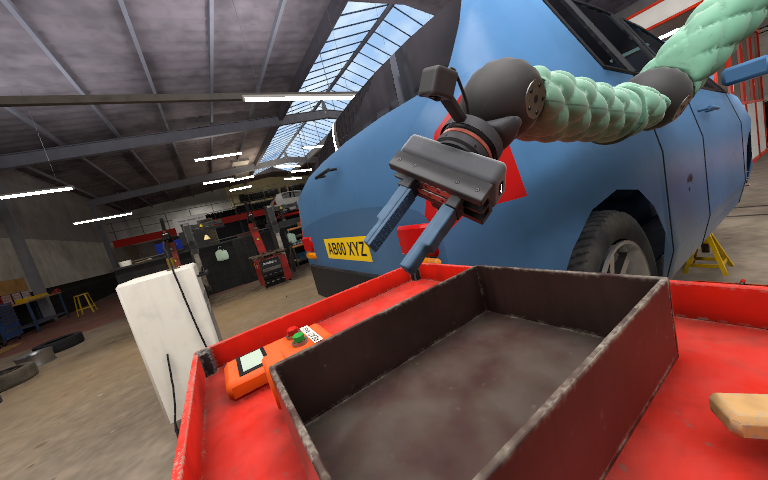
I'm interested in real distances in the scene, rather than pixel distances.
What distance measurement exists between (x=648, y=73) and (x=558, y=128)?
40.7cm

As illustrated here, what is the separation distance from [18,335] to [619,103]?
11.995 m

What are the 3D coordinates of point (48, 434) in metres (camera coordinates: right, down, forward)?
(-2.462, 1.427, 2.075)

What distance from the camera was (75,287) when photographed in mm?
11546

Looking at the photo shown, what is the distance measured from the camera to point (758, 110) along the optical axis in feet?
19.465

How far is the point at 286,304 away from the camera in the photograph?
395.5 centimetres

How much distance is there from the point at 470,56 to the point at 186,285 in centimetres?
183.3

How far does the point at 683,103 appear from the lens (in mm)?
531

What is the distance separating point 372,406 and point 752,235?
3.710 m

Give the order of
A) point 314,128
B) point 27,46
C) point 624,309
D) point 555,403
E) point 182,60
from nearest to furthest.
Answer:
point 555,403 → point 624,309 → point 27,46 → point 182,60 → point 314,128

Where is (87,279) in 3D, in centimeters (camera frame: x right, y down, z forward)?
(-1341.9, 178.8, 1279.6)

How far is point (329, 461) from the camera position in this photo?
245 mm

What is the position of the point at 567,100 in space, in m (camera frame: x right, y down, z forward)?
(0.215, -0.163, 0.331)

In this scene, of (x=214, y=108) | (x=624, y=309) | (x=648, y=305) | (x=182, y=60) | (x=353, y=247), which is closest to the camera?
(x=648, y=305)

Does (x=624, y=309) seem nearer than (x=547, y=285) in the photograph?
Yes

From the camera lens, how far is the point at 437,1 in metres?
8.288

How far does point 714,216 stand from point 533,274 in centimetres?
178.9

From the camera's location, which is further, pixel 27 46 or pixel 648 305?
pixel 27 46

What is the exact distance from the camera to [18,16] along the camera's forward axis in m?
4.791

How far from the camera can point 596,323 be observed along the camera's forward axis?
1.035 ft

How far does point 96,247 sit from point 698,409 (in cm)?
2138.9

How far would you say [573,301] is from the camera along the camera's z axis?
330 mm
